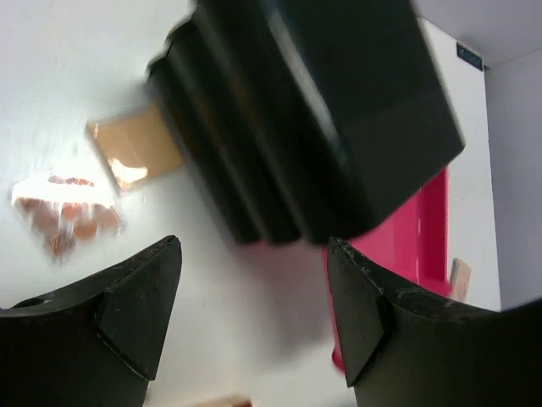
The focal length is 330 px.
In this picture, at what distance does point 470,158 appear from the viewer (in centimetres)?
66.6

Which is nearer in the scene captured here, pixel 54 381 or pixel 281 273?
pixel 54 381

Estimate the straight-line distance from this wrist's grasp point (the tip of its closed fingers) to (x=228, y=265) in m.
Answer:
0.220

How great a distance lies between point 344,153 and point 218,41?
0.107 metres

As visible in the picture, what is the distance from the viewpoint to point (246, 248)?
1.235 feet

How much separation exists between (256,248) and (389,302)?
0.310 meters

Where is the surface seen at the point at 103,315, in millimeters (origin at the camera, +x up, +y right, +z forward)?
(-26, -39, 80)

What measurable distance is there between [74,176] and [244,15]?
0.202 meters

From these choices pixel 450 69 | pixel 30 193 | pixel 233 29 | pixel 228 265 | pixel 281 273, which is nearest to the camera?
pixel 233 29

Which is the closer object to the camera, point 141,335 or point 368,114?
point 141,335

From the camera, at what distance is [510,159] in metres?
0.726

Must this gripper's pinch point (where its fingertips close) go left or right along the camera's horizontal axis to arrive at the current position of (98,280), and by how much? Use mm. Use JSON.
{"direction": "left", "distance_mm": 41}

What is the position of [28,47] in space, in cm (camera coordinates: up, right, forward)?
(13.6, -20.1, 28.0)

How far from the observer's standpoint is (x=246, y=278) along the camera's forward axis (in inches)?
14.66

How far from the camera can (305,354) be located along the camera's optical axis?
1.331 ft

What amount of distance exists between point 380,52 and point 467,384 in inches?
9.46

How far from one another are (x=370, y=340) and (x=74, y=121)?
30.7cm

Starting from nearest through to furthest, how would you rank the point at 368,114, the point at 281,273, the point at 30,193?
the point at 368,114, the point at 30,193, the point at 281,273

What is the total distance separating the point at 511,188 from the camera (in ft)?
2.355

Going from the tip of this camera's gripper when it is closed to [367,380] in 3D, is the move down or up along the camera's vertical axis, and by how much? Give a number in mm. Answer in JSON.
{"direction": "down", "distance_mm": 30}

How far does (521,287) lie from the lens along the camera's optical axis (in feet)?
2.249

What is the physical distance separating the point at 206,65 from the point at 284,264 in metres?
0.245

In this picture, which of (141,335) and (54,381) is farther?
(141,335)

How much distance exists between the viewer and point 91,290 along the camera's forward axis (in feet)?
0.276

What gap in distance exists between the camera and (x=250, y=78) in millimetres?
204

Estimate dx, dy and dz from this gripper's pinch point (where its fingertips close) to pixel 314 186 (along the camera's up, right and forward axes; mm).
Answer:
(30, 38, 68)

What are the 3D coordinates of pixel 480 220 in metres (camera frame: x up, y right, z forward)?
(-0.028, 0.435, 0.664)
